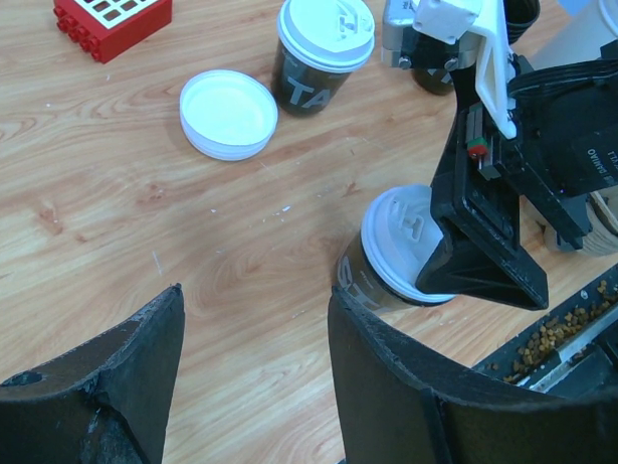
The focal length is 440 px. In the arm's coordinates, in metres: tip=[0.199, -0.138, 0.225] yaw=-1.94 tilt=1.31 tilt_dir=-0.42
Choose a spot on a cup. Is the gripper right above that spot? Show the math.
Cup: at (328, 27)
Where the gripper would land: (203, 376)
Error right in the image ≈ 0.081 m
Error up in the image ≈ 0.281 m
Image right, in the arm's axes = (cos(yaw), sin(yaw)) = (cos(-1.94), sin(-1.94)) = (-0.361, -0.933)
Image up, in the arm's axes = (-sin(yaw), cos(yaw)) = (0.933, -0.361)
Move = error right * image right + error up * image up = 0.081 * (-0.361, -0.933) + 0.281 * (0.933, -0.361) = (0.233, -0.177) m
Target = tip + move = (0.199, -0.138) + (0.233, -0.177) = (0.432, -0.315) m
Length of the move = sqrt(0.233^2 + (-0.177)^2) = 0.293 m
Lined up (within 0.02 m)? 0.293 >= 0.02, so no
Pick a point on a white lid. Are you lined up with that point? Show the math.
White lid: at (229, 113)
Where the gripper would land: (203, 376)
Error right in the image ≈ 0.007 m
Error up in the image ≈ 0.239 m
Image right, in the arm's axes = (cos(yaw), sin(yaw)) = (cos(-1.94), sin(-1.94)) = (-0.361, -0.933)
Image up, in the arm's axes = (-sin(yaw), cos(yaw)) = (0.933, -0.361)
Move = error right * image right + error up * image up = 0.007 * (-0.361, -0.933) + 0.239 * (0.933, -0.361) = (0.220, -0.093) m
Target = tip + move = (0.199, -0.138) + (0.220, -0.093) = (0.419, -0.231) m
Length of the move = sqrt(0.220^2 + (-0.093)^2) = 0.239 m
Lined up (within 0.02 m)? 0.239 >= 0.02, so no
